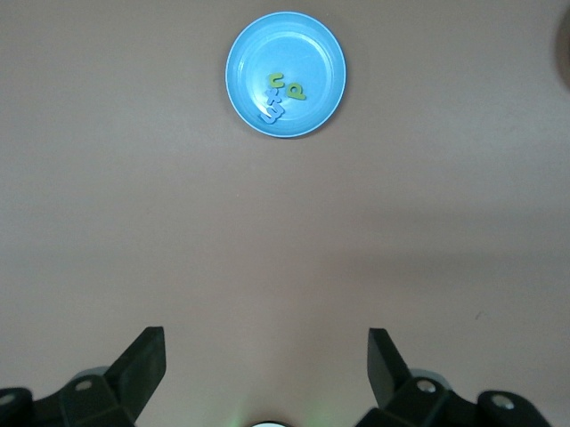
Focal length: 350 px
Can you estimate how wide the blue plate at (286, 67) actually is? 0.198 meters
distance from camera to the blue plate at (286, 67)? 0.583 meters
